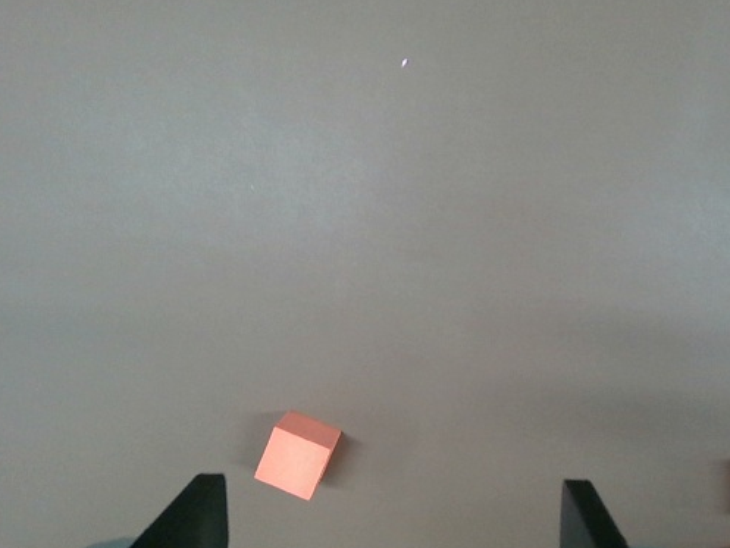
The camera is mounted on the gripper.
> tcp to the orange block at (300, 445) along the approach axis, how far
402 millimetres
> Left or right of the claw is the orange block at (300, 445)?
left
